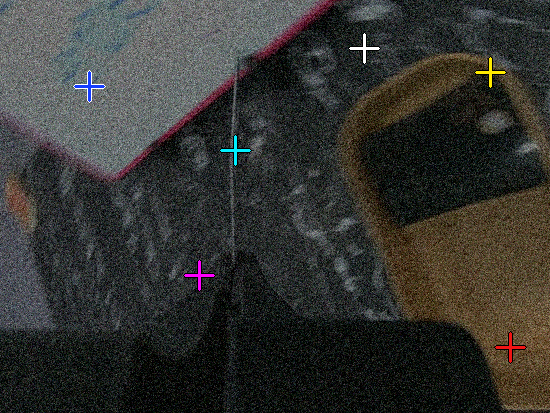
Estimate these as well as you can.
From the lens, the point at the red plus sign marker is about 253 millimeters away.
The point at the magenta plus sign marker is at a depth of 451 millimeters.
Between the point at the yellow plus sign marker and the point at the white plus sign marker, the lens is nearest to the point at the yellow plus sign marker.
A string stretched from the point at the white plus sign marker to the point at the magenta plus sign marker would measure 285 millimeters.
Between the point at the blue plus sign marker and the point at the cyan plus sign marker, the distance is 146 millimeters.
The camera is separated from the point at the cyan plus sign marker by 381 millimeters.
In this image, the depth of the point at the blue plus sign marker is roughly 370 millimeters.
